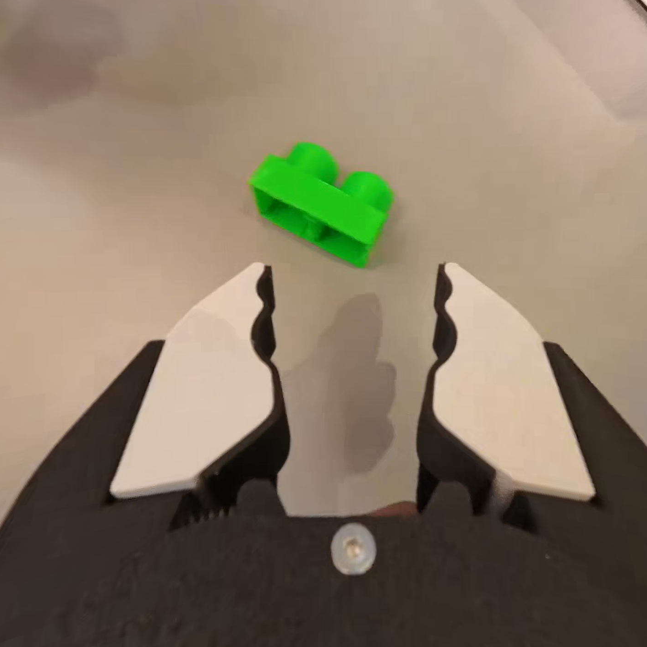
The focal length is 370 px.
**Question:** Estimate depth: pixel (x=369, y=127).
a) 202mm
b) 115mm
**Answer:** a

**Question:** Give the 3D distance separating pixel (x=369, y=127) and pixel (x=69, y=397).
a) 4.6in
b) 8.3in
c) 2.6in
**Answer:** b

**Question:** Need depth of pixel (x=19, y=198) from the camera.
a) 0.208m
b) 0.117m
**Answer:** a

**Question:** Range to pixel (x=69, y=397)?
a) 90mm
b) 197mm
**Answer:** b

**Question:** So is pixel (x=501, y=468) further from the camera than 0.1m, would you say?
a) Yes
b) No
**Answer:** b

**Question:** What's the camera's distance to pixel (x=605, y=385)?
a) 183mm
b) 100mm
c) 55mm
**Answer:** a

